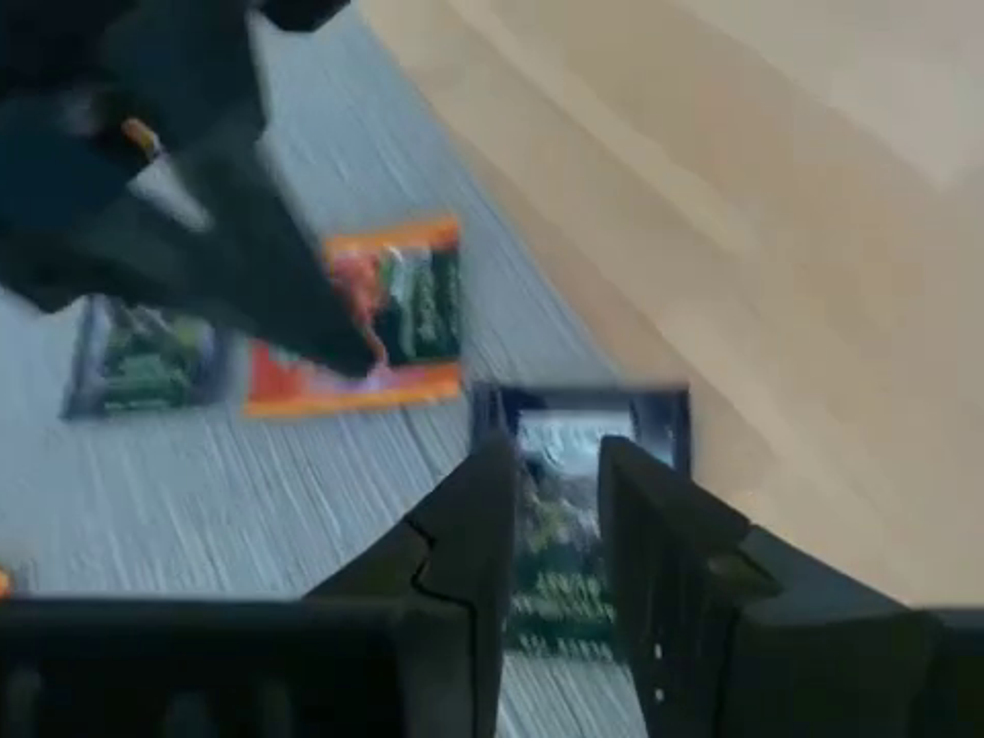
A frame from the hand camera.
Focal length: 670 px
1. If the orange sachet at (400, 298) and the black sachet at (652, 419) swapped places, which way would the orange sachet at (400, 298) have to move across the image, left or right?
right
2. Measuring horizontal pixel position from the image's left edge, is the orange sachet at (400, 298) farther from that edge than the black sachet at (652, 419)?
no
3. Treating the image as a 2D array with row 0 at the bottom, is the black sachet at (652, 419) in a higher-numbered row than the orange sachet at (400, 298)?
no
